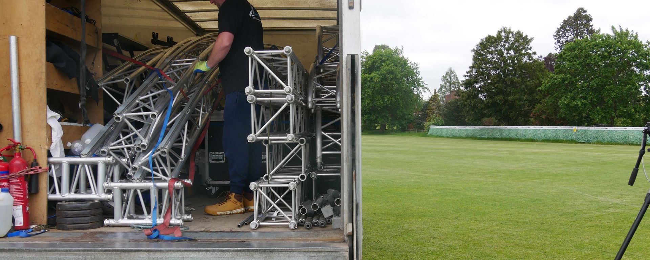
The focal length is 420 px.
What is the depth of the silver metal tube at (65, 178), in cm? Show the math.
Opposite edges: (65, 161), (64, 196)
Actual size ~ 27.5 cm
Apparent size = sqrt((65 - 64)**2 + (196 - 161)**2) = 35 px
Distance = focal length * actual size / apparent size = 420 * 27.5 / 35 = 330.0 cm
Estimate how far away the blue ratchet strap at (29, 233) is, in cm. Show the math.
Opposite edges: (6, 236), (47, 230)
Actual size ~ 28.5 cm
Apparent size = sqrt((47 - 6)**2 + (236 - 230)**2) = 41 px
Distance = focal length * actual size / apparent size = 420 * 28.5 / 41 = 292.0 cm
